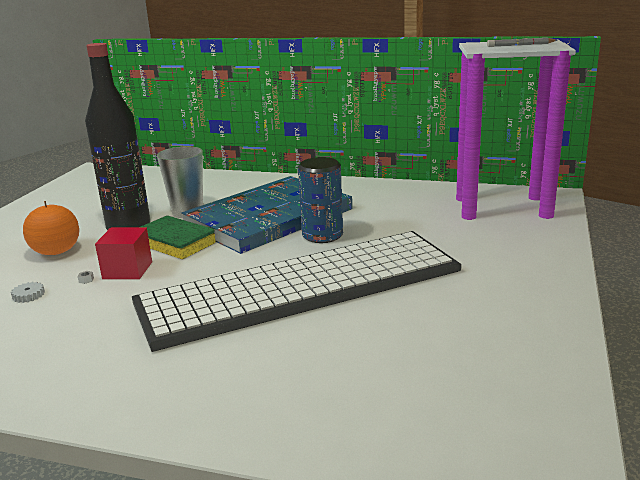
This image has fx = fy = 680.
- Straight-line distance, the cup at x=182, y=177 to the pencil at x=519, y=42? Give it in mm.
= 583
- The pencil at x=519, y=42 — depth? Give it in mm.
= 1045
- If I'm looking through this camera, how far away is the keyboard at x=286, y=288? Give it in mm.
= 896
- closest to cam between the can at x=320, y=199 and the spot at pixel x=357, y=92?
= can at x=320, y=199
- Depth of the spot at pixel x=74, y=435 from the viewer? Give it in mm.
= 674
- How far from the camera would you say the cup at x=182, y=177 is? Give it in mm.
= 1143
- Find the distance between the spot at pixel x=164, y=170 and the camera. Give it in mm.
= 1144
